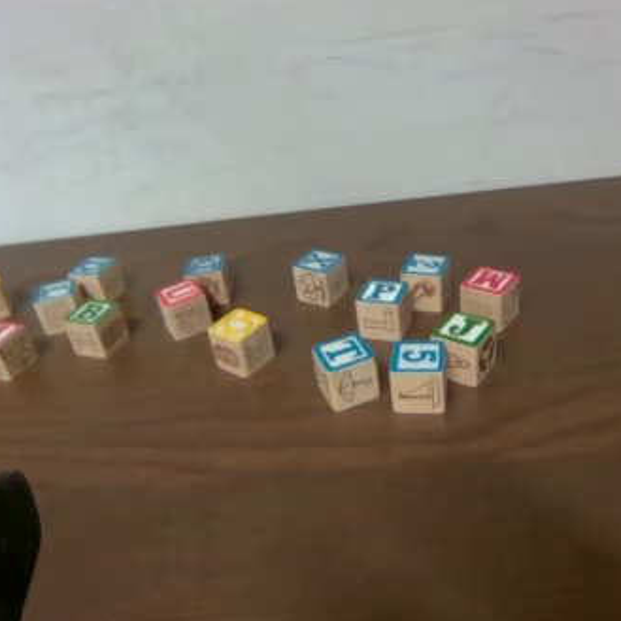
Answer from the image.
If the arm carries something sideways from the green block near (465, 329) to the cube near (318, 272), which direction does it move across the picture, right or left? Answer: left
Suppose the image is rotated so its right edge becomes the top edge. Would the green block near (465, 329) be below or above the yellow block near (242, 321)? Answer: above
